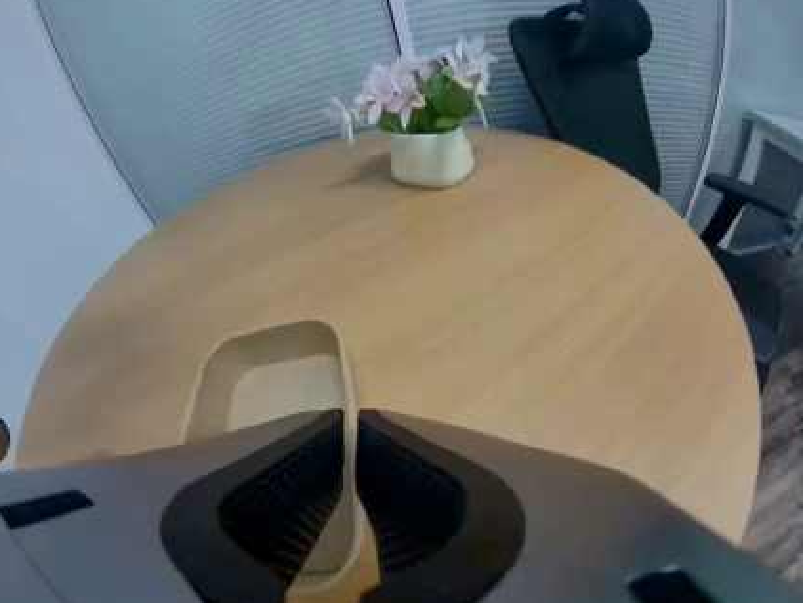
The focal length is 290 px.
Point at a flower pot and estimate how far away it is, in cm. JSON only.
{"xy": [422, 157], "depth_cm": 36.0}
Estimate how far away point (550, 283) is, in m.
0.23
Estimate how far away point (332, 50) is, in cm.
53.7
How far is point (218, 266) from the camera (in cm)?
36.4
